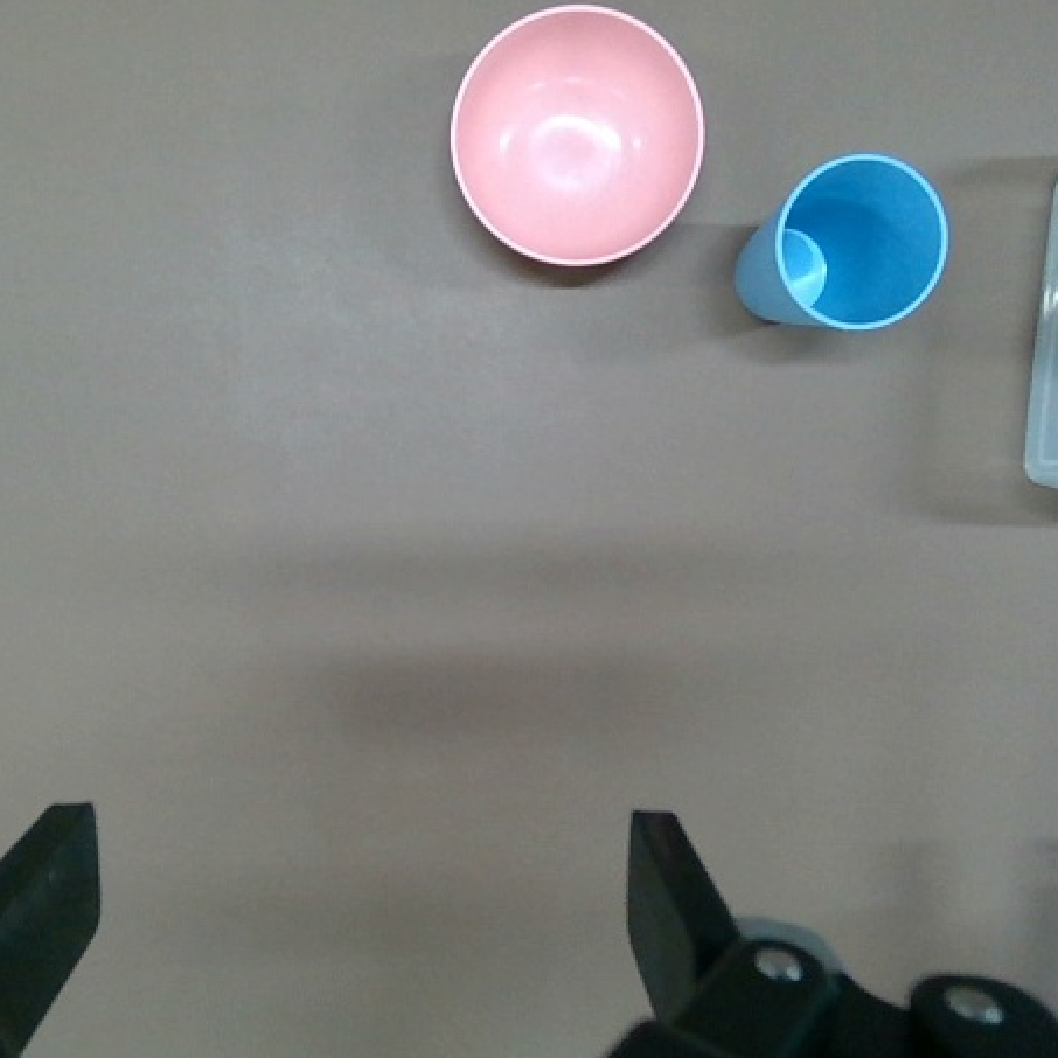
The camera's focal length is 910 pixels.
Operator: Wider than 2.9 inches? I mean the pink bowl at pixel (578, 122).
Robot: yes
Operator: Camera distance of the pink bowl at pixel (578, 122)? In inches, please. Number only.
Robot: 20.4
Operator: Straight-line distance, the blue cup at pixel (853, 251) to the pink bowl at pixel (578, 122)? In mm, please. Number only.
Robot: 172
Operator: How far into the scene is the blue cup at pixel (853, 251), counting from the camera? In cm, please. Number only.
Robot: 50.6
